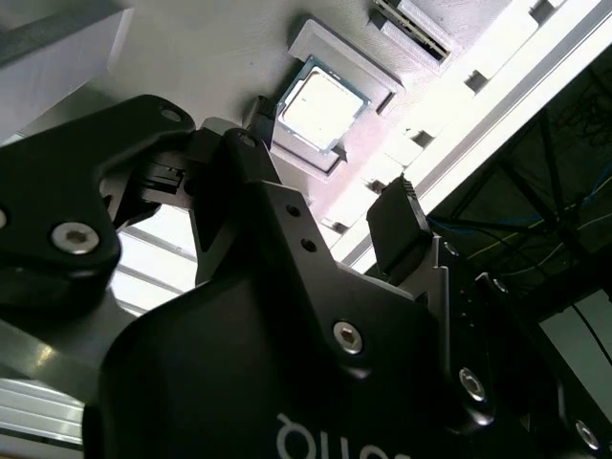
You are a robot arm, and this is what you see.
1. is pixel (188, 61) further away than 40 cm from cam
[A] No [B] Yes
[A] No
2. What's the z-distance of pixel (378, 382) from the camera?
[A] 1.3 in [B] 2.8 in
[B] 2.8 in
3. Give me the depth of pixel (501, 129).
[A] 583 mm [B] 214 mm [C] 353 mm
[B] 214 mm
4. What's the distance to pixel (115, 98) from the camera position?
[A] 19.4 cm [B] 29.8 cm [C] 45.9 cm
[A] 19.4 cm
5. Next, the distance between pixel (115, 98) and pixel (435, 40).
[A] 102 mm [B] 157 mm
[B] 157 mm
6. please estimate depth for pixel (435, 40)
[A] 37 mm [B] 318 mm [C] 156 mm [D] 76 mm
[C] 156 mm
